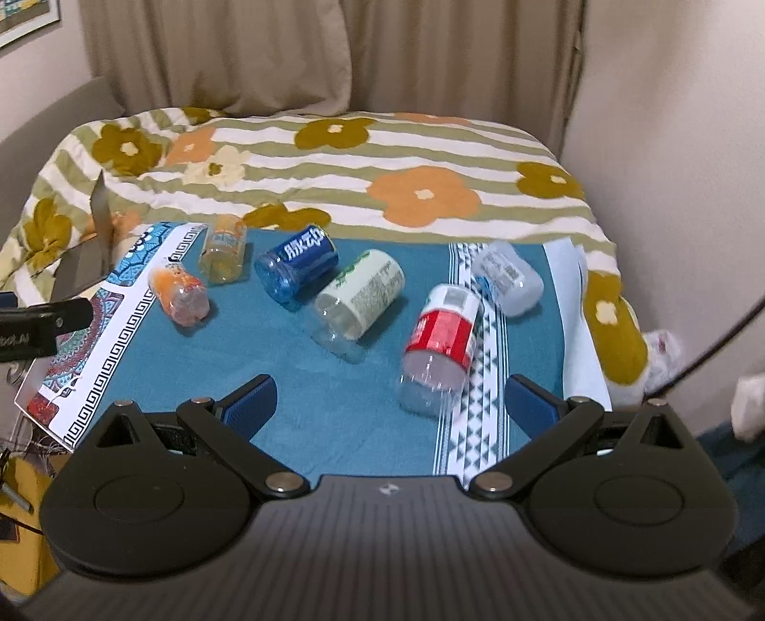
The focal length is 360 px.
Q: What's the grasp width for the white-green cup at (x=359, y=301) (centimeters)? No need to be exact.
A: 6 centimeters
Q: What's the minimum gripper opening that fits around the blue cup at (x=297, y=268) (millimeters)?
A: 56 millimeters
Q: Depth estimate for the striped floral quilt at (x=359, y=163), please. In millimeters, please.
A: 990 millimeters
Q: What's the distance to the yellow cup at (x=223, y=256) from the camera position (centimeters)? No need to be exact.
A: 41 centimeters
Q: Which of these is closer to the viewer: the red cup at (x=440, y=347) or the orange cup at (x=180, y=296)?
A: the red cup
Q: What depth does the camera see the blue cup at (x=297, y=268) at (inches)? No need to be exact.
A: 15 inches
